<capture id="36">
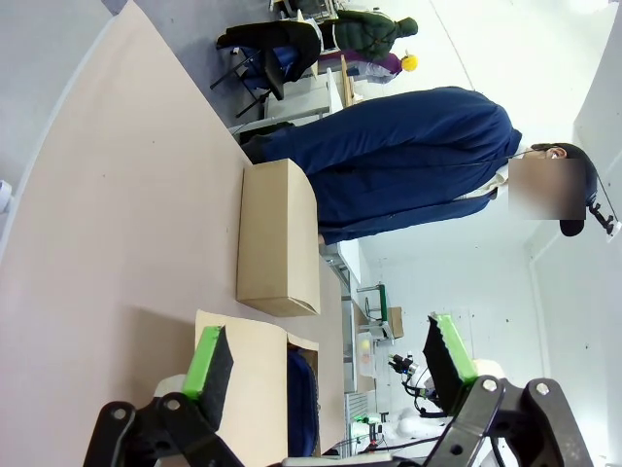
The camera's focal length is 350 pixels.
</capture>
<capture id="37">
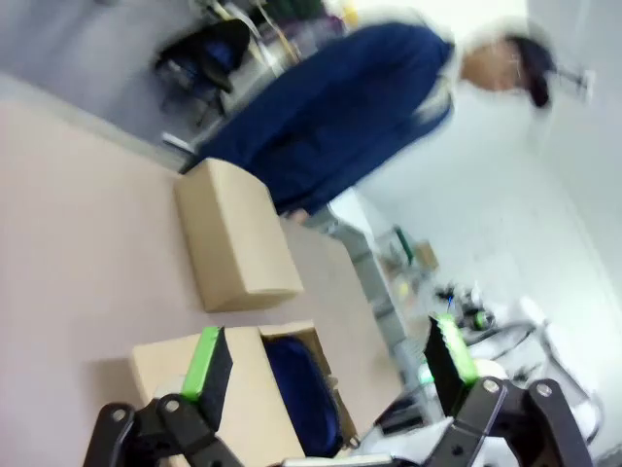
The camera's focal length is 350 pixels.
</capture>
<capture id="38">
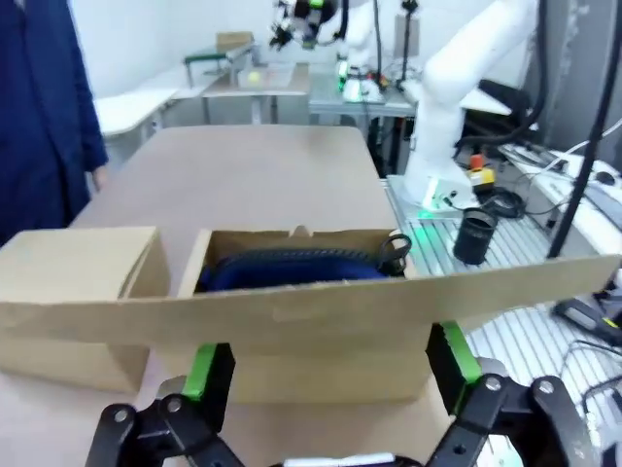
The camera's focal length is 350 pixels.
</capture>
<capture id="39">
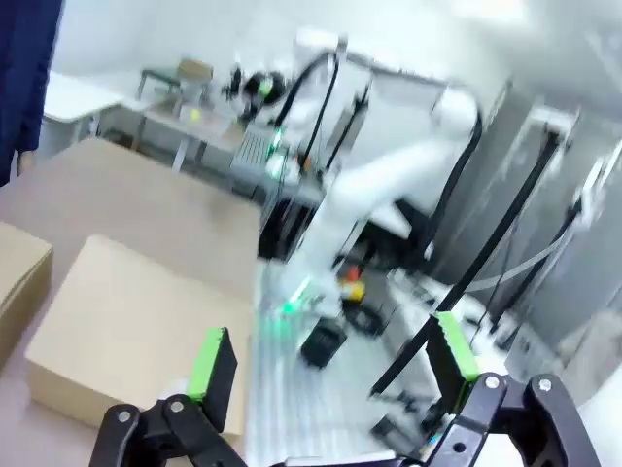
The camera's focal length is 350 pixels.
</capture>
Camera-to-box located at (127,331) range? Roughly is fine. about 1 ft
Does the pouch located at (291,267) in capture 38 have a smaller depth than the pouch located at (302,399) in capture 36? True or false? true
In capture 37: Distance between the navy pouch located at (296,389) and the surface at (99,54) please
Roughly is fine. about 7 ft
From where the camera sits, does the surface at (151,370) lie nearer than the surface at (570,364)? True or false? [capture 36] true
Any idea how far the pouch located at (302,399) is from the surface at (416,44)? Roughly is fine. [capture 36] about 11 ft
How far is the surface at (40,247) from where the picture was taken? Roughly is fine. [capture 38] about 1 ft
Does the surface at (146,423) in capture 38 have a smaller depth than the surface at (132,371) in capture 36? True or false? true
